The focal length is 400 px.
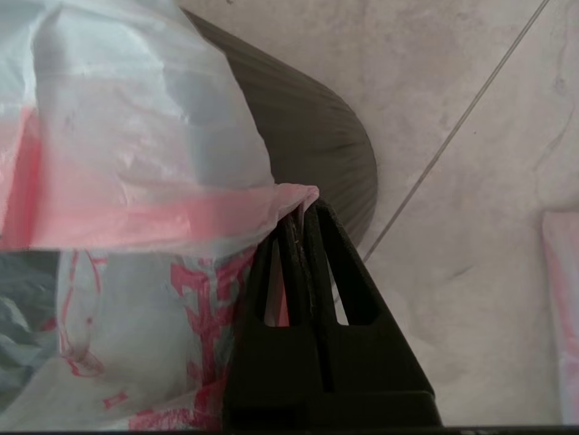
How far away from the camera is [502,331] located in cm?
36.2

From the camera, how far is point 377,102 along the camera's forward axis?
0.324 m

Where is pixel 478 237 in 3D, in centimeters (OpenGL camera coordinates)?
(16.3, -1.7, -35.0)

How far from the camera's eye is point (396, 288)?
38.3 centimetres

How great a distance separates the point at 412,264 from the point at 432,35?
0.194 m

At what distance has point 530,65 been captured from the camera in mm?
305

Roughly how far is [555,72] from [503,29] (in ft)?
0.179

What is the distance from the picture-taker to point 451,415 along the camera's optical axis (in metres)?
0.395

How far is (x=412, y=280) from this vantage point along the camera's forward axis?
0.377 meters

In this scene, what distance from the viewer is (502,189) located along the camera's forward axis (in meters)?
0.335

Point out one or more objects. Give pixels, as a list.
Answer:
- bin (315, 132)

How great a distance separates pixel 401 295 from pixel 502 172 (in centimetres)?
14.0

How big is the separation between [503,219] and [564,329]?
0.354 feet

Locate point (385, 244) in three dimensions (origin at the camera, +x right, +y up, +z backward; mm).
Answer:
(89, -25, -374)

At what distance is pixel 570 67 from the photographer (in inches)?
11.93
